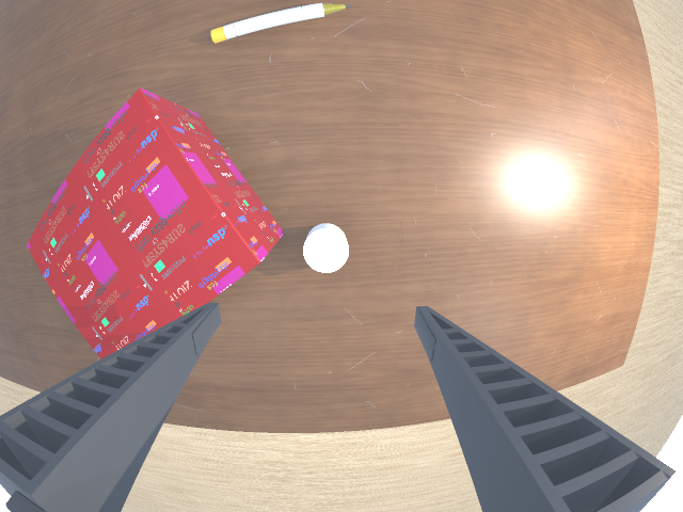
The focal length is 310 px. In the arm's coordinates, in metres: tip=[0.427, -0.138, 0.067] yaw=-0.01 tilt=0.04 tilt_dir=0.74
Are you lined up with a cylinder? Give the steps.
Cylinder: pixel (326, 248)
Where the gripper would land: (320, 262)
Offset right in the image ≈ 0.004 m
Offset up in the image ≈ 0.012 m
Image right, in the arm's axes = (cos(yaw), sin(yaw)) = (cos(-0.01), sin(-0.01)) = (1.000, -0.010)
Image up, in the arm's axes = (-sin(yaw), cos(yaw)) = (0.010, 1.000)
Move = offset right × image right + offset up × image up = 0.004 × (1.000, -0.010) + 0.012 × (0.010, 1.000) = (0.004, 0.012) m
New position = tip + move = (0.427, -0.138) + (0.004, 0.012) = (0.431, -0.126) m
Distance to move = √(0.004² + 0.012²) = 0.013 m
Lined up (within 0.02 m)? 0.013 < 0.02, so yes
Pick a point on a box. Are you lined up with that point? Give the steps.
Box: pixel (148, 225)
Where the gripper would land: (320, 262)
Offset right in the image ≈ -0.102 m
Offset up in the image ≈ 0.042 m
Image right, in the arm's axes = (cos(yaw), sin(yaw)) = (cos(-0.01), sin(-0.01)) = (1.000, -0.010)
Image up, in the arm's axes = (-sin(yaw), cos(yaw)) = (0.010, 1.000)
Move = offset right × image right + offset up × image up = -0.102 × (1.000, -0.010) + 0.042 × (0.010, 1.000) = (-0.102, 0.043) m
New position = tip + move = (0.427, -0.138) + (-0.102, 0.043) = (0.325, -0.095) m
Distance to move = √((-0.102)² + 0.043²) = 0.111 m
Lined up (within 0.02 m)? 0.111 ≥ 0.02, so no
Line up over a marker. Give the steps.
Marker: pixel (274, 20)
Where the gripper would land: (320, 262)
Offset right in the image ≈ -0.042 m
Offset up in the image ≈ 0.209 m
Image right, in the arm's axes = (cos(yaw), sin(yaw)) = (cos(-0.01), sin(-0.01)) = (1.000, -0.010)
Image up, in the arm's axes = (-sin(yaw), cos(yaw)) = (0.010, 1.000)
Move = offset right × image right + offset up × image up = -0.042 × (1.000, -0.010) + 0.209 × (0.010, 1.000) = (-0.040, 0.209) m
New position = tip + move = (0.427, -0.138) + (-0.040, 0.209) = (0.387, 0.071) m
Distance to move = √((-0.040)² + 0.209²) = 0.213 m
Lined up before moving (within 0.02 m)? 0.213 ≥ 0.02, so no
